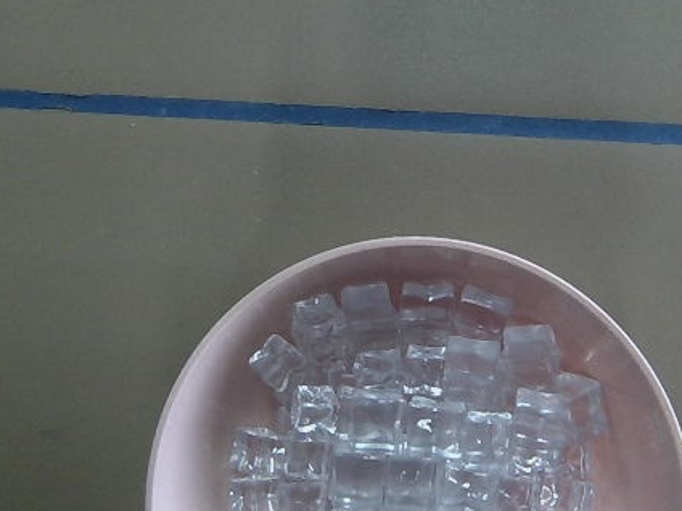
Question: Is the separation between the spot at pixel (552, 463) and the camera under 620 mm? (yes/no)
Answer: yes

Question: What's the distance to the spot at pixel (430, 145) from the camera position?
Answer: 374 mm

Question: please estimate depth for the spot at pixel (457, 15)
Answer: 375 mm

Question: The spot at pixel (613, 198) — depth?
Answer: 359 mm

Question: Under 100 mm from the camera, the spot at pixel (468, 212)? (yes/no)
Answer: no

Question: please estimate depth for the spot at pixel (505, 208)
Answer: 367 mm

Question: What depth would a depth sensor at the camera report for the spot at pixel (169, 230)?
Answer: 393 mm

